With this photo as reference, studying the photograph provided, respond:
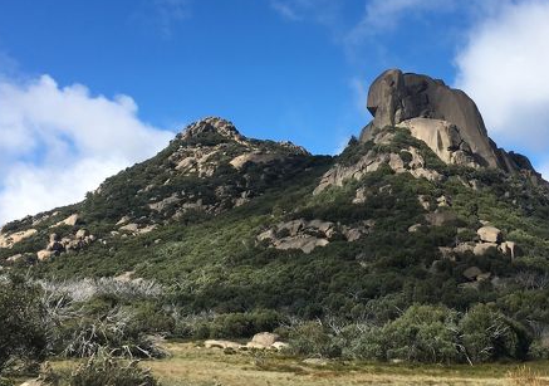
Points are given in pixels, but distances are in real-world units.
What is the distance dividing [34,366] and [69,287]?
41970 mm

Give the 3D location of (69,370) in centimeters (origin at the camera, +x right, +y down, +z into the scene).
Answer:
(-611, 530, 1873)

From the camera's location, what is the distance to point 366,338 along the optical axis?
5770cm

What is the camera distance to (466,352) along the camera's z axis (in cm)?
5340

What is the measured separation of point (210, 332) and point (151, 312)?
6926 millimetres

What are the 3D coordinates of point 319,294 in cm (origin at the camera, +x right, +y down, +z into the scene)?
(587, 1313, 7884)

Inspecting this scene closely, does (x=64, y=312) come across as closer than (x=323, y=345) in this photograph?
Yes

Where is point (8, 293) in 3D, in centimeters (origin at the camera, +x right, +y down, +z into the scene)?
(-919, 347, 2163)

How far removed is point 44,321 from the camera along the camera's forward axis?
3527 centimetres

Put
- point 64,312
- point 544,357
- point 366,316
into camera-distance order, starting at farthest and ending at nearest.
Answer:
point 366,316 > point 544,357 > point 64,312

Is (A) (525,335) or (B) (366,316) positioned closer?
(A) (525,335)

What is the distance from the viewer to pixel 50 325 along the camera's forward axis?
36.3 metres

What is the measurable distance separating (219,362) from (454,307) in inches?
1353

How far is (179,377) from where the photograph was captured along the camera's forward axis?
3323cm

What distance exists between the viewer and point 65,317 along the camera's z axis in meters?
41.9

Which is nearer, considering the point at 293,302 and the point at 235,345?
the point at 235,345

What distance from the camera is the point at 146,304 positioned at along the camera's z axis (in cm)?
6907

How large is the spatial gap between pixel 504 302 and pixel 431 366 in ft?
81.2

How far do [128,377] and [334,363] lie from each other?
36.6 meters

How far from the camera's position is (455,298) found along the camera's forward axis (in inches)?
2853

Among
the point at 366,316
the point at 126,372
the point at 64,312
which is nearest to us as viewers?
the point at 126,372

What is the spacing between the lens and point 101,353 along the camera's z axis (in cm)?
1712

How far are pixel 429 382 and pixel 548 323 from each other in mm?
35391
